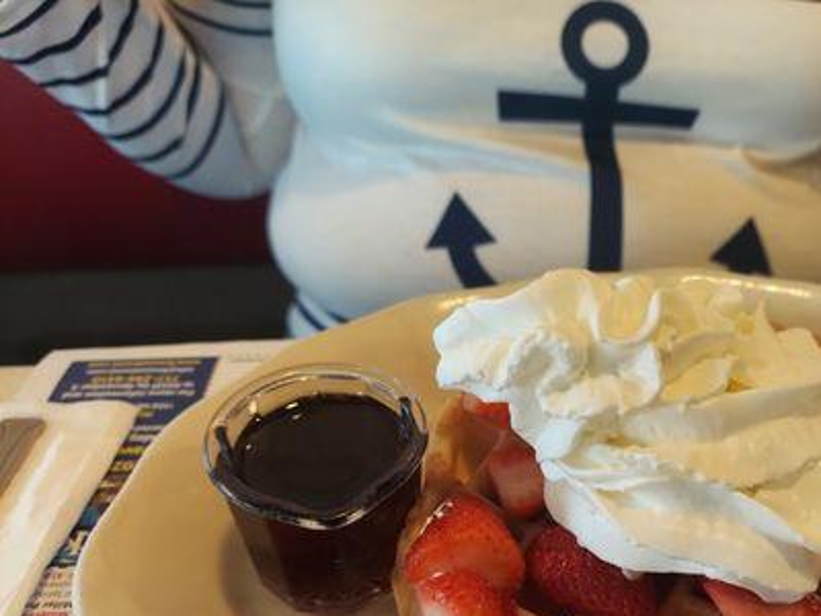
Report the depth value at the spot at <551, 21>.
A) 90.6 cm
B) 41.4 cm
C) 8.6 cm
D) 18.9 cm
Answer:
B) 41.4 cm
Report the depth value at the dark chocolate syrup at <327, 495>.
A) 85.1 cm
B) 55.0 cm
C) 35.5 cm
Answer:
C) 35.5 cm
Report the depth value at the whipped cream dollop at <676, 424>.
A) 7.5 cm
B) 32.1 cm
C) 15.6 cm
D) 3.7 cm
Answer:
B) 32.1 cm
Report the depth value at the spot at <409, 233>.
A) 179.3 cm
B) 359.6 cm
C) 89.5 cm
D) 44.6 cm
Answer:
D) 44.6 cm
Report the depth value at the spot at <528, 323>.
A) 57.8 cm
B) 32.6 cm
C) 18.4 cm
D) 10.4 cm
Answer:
B) 32.6 cm
